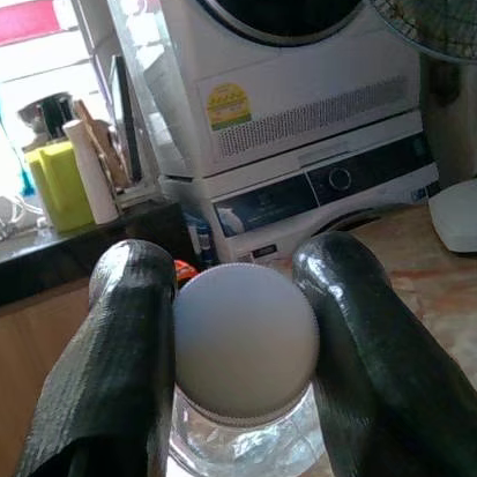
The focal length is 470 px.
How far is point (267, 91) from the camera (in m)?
0.914
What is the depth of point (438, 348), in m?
0.066
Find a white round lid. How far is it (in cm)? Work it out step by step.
Pixel: (244, 321)
Endpoints: (244, 264), (248, 425)
Size in the image = sqrt((248 - 244)^2 + (425 - 264)^2) = 161 px
True size: about 2.9 cm
Depth = focal length * true size / size in the image = 470 * 2.9 / 161 = 8.5 cm
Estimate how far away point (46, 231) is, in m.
1.199
